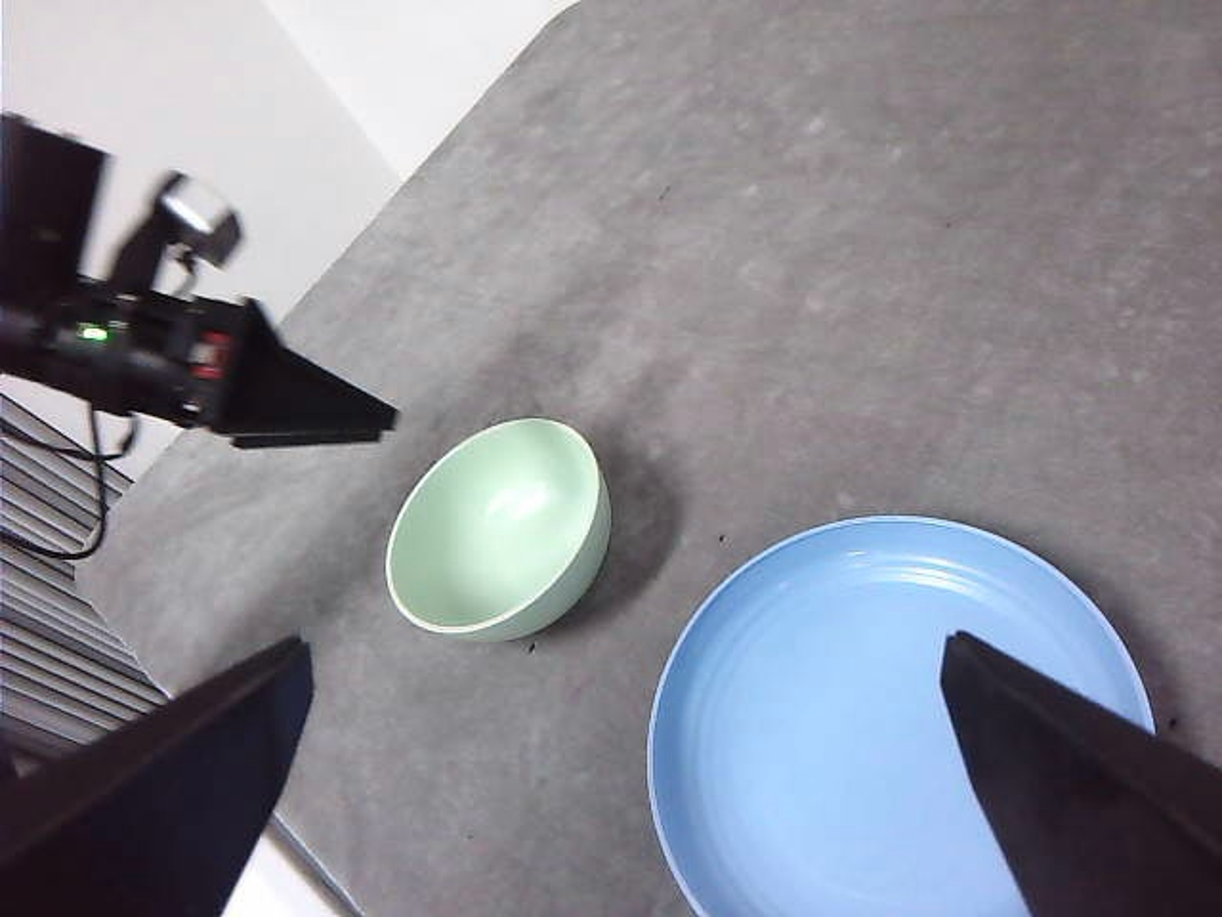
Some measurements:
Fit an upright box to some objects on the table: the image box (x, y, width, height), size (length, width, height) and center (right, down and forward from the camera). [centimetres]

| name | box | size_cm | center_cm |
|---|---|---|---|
| light green bowl | [386, 418, 225, 222] | [14.1, 13.5, 5.1] | [-5.7, 4.3, 49.9] |

